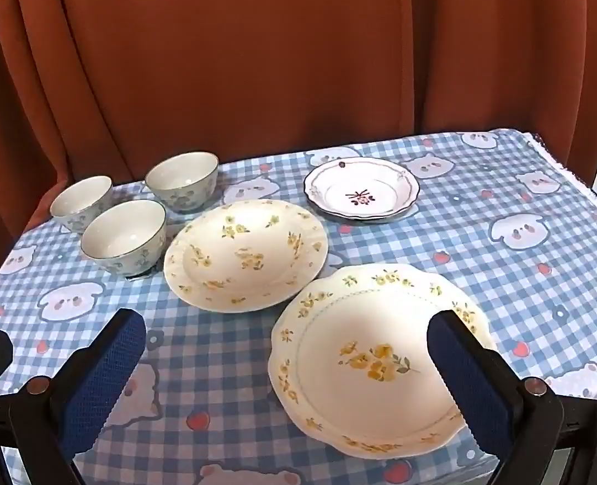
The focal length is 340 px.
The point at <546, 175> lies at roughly 542 mm from the camera.
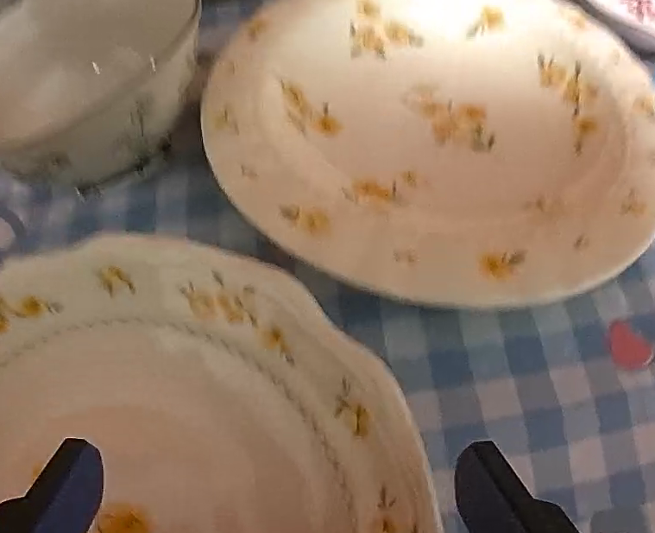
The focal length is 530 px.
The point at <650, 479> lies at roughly 157 mm from the camera.
